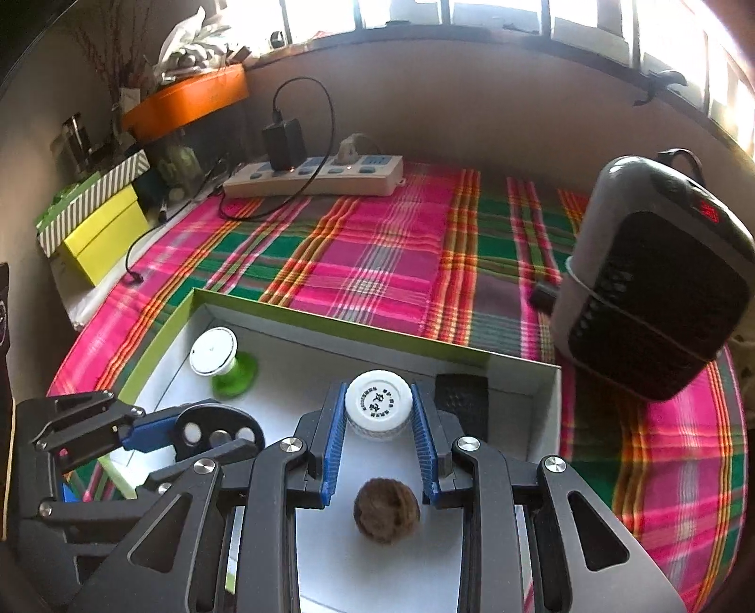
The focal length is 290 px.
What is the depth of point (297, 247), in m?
0.259
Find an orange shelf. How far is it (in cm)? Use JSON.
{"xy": [188, 101], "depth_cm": 28.5}
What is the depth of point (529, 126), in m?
0.294
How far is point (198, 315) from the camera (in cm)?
19.3
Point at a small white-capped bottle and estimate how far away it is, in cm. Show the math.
Location: (379, 401)
Endpoints: (378, 369), (378, 438)
Size in pixels = 438 - 369 = 69 px
Real size ~ 2.8 cm
Distance from the camera = focal length * real size / size in pixels = 290 * 2.8 / 69 = 11.8 cm
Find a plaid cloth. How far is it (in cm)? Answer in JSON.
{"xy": [377, 245], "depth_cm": 25.1}
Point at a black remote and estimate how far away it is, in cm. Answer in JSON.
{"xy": [461, 401], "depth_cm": 13.0}
